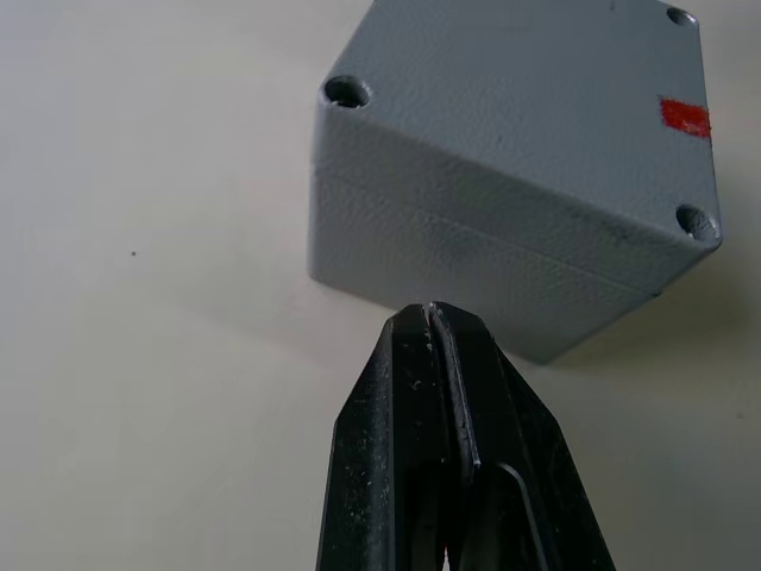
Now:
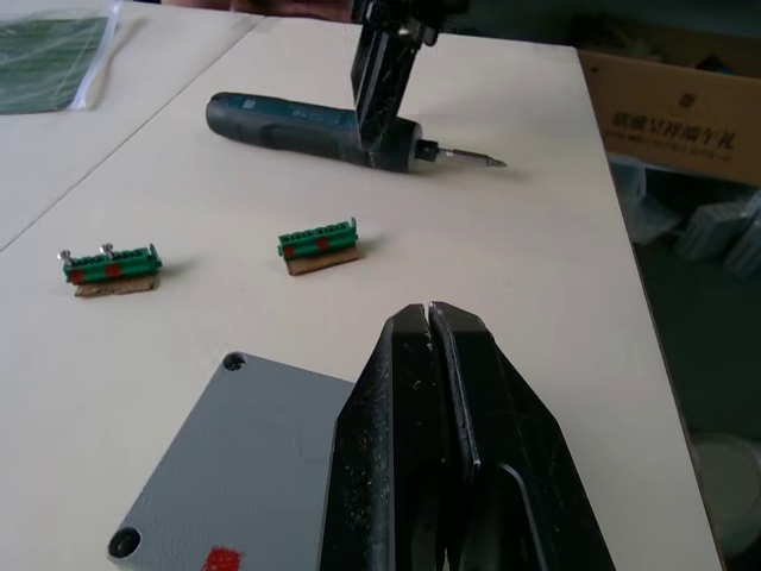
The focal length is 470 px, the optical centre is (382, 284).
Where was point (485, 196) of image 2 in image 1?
out of view
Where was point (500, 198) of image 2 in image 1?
out of view
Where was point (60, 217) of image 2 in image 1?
out of view
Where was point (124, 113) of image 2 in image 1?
out of view
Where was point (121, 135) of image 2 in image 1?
out of view
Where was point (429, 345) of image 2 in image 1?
on the gripper
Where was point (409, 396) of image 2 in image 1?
on the gripper
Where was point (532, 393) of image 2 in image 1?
on the gripper
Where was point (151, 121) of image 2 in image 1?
out of view
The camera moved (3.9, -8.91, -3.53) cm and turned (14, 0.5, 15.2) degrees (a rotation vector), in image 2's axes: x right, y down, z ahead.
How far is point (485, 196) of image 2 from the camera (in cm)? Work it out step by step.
In image 1: out of view, so can't triangulate
Depth: about 34.4 cm
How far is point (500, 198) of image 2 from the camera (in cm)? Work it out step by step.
In image 1: out of view, so can't triangulate
Depth: about 34.4 cm
